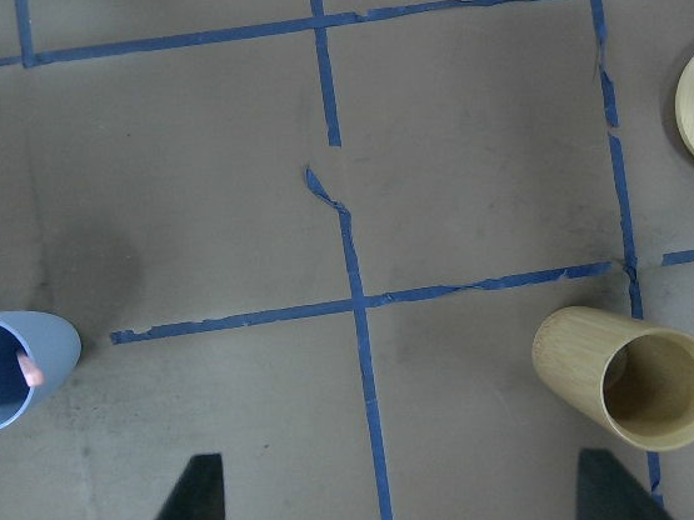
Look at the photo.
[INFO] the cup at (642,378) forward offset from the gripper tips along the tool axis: 29.5cm
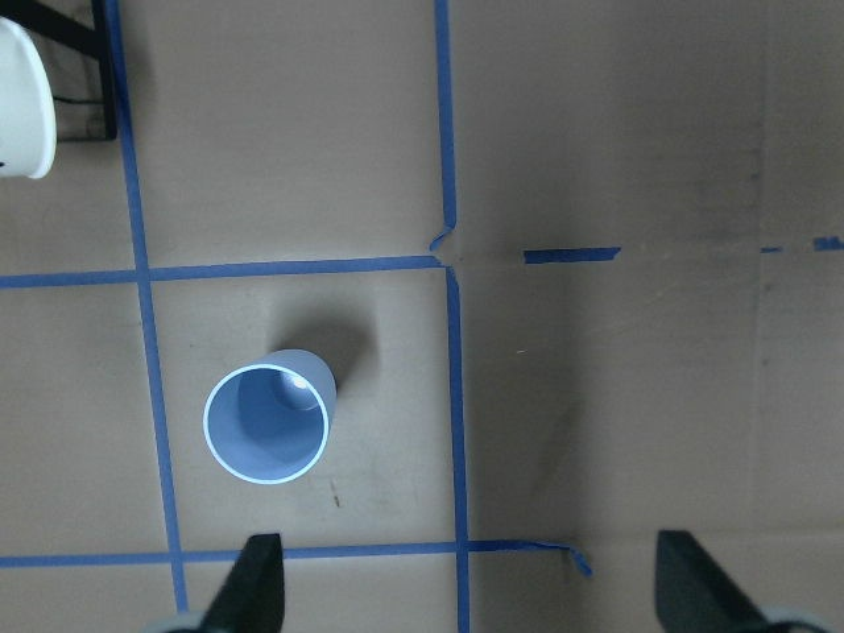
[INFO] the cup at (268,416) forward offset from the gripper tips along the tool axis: 30.7cm
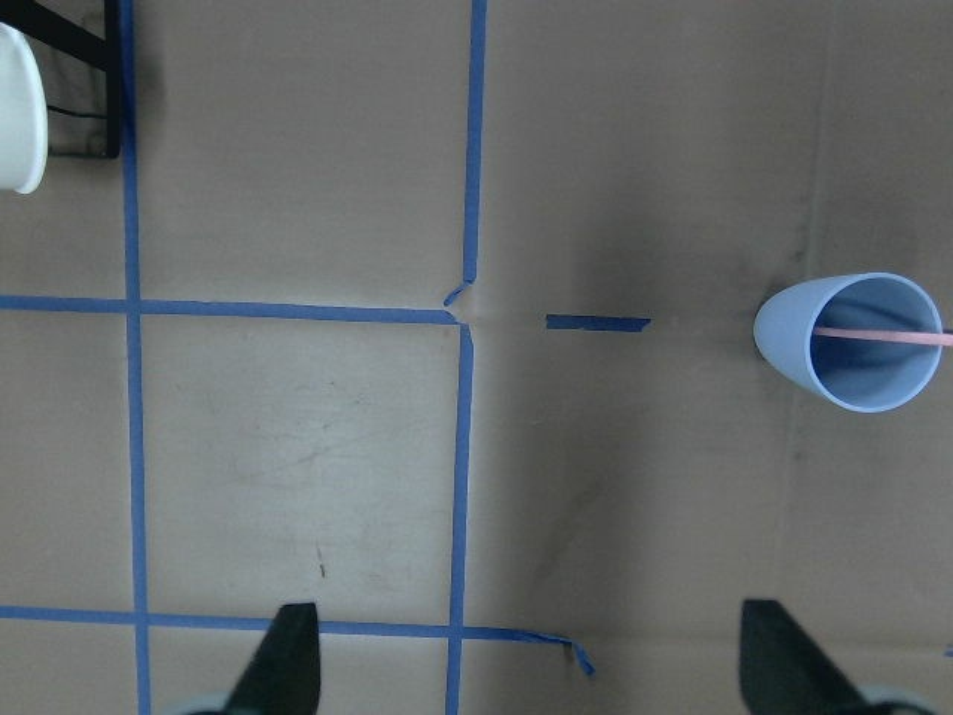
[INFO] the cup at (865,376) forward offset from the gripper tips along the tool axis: 27.8cm
